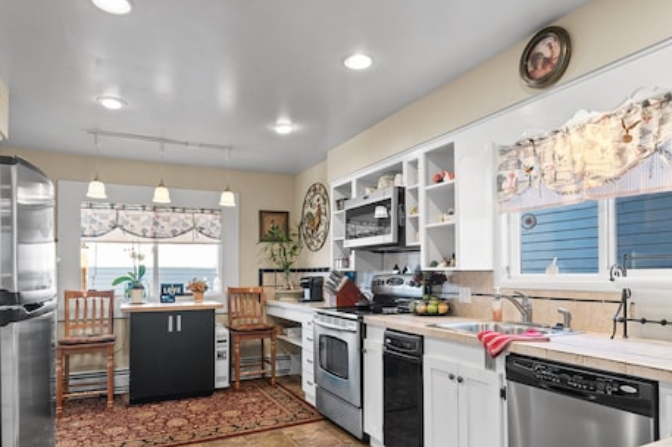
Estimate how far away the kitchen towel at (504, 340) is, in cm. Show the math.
Edge pixels: (478, 341), (549, 339)
Actual span ≈ 31.9 cm
Span in pixels = √((549 - 478)² + (341 - 339)²) = 71 px
Focal length ≈ 460 px
Depth = focal length · actual span / span in pixels = 460 · 31.9 / 71 = 206.7 cm
